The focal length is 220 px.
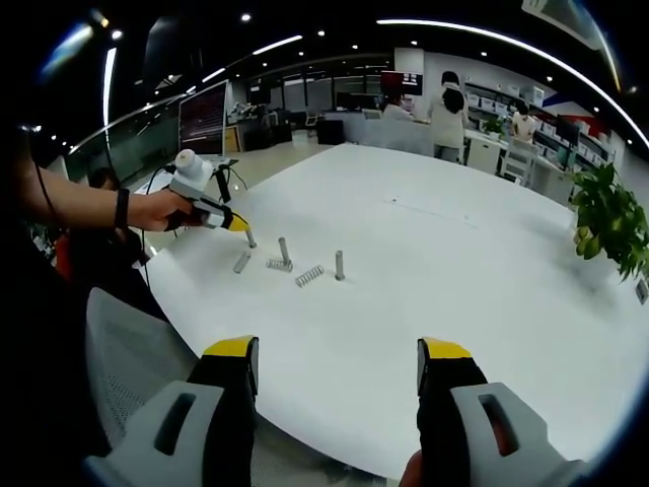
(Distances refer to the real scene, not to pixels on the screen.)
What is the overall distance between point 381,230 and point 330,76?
5598 mm

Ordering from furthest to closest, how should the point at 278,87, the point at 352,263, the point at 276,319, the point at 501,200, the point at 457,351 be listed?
the point at 278,87 > the point at 501,200 > the point at 352,263 > the point at 276,319 > the point at 457,351

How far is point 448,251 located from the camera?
414 millimetres

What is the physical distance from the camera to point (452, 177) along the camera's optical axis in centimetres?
76.0

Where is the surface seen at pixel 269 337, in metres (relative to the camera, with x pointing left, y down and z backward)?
(0.094, 0.131, -0.287)

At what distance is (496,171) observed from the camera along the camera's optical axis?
207.7 cm

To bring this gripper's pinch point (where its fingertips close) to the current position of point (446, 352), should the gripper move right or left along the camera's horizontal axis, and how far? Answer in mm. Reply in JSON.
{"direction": "right", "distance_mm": 47}

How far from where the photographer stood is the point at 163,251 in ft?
1.51

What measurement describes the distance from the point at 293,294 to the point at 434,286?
0.24 meters

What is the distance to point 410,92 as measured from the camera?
2.47m

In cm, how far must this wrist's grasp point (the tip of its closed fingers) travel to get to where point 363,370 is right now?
15.8

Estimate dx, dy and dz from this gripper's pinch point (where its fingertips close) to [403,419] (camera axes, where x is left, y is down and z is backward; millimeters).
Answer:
(-79, 143, -61)

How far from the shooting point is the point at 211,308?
324 millimetres

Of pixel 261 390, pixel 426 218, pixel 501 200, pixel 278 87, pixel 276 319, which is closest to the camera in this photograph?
pixel 261 390

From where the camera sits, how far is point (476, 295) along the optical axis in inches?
12.50

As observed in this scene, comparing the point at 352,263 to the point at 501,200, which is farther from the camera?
the point at 501,200

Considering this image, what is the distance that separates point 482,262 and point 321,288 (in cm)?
34.1

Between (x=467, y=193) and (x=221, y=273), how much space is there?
0.79 metres

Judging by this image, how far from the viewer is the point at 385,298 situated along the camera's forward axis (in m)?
0.33

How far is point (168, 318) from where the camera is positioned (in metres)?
0.30

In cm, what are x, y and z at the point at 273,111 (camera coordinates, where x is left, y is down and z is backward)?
(152.7, -349.1, -450.3)

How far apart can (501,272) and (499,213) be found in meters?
0.31

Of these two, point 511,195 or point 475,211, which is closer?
point 475,211

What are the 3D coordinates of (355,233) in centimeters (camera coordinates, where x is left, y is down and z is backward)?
(-4.9, -3.2, -47.2)

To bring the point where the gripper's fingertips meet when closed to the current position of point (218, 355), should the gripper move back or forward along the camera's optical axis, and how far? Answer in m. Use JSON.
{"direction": "back", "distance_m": 0.049}

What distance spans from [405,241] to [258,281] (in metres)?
0.31
